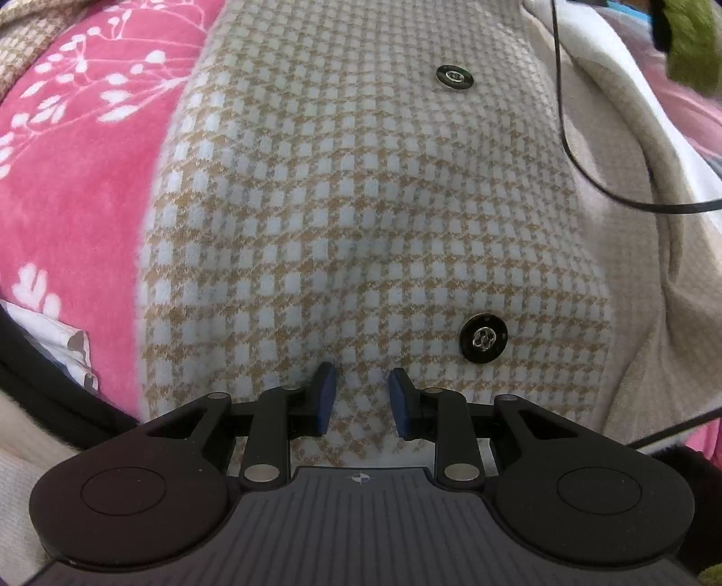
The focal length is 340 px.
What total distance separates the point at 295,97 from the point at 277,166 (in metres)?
0.05

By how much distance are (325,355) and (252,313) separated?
3.3 cm

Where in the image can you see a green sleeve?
[690, 39]

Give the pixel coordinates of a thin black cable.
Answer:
(587,180)

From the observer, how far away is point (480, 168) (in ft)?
0.55

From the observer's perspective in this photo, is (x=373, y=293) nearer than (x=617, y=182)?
Yes

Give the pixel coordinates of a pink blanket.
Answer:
(77,203)

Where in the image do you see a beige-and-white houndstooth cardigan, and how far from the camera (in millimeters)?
[361,203], 141 millimeters

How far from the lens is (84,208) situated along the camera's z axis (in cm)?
12.2

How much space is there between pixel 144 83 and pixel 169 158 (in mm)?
84

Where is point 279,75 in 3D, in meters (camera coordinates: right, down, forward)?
(-0.046, -0.122, 0.150)

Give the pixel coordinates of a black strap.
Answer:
(44, 387)

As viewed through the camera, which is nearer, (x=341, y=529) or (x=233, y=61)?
(x=341, y=529)

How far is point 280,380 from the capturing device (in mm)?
123

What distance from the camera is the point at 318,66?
0.534ft

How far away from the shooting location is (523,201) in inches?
6.86

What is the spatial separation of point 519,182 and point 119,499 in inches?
8.69

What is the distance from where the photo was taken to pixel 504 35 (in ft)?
0.71

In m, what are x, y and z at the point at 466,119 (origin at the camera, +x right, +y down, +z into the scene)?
(0.060, -0.104, 0.169)

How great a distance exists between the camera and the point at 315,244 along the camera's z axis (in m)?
0.14

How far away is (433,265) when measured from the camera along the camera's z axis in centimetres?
15.0

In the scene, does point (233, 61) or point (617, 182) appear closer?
point (233, 61)
